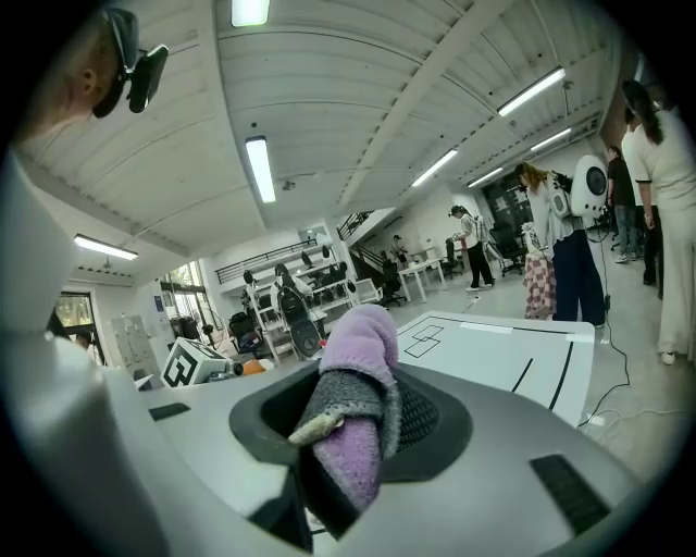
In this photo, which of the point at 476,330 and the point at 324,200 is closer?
the point at 476,330

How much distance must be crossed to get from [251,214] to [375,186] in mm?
2852

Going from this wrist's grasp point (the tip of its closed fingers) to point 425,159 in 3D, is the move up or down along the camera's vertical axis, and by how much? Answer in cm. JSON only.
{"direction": "up", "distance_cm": 269.4}

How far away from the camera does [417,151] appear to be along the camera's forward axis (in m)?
2.60

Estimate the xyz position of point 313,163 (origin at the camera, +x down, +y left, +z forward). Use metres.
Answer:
(-1.863, 0.599, 2.260)

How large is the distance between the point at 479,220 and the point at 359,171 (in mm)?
2332

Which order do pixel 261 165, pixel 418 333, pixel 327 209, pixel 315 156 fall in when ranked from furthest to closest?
pixel 327 209 → pixel 315 156 → pixel 261 165 → pixel 418 333

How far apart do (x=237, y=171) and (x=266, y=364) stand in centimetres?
257.8

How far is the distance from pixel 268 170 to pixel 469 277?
4.61 m

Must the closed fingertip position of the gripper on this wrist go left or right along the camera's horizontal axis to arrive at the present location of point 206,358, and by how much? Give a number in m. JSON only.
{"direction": "left", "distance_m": 0.171}

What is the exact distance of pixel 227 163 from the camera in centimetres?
151.6

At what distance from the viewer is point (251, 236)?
3422mm

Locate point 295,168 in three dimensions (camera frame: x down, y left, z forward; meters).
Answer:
(-1.765, 0.878, 2.206)

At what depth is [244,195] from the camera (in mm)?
2238

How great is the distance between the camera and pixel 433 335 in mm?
502

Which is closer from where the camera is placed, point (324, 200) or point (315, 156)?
point (315, 156)

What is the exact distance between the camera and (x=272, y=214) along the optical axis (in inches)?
130.14

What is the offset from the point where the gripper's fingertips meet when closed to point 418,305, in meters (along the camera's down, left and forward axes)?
(0.461, -1.409, 3.188)

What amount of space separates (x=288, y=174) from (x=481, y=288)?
395.2 cm

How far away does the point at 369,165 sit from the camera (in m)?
2.49

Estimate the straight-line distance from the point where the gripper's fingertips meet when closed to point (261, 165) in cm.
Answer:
213.7

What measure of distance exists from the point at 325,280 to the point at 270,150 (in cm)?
245.6

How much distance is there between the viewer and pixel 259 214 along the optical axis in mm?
2691

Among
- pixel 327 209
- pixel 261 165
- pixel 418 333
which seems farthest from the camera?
pixel 327 209

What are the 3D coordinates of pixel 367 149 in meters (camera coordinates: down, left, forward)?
(-2.144, -0.255, 2.262)

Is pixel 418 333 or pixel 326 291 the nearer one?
pixel 418 333

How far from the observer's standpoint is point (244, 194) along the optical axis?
87.27 inches
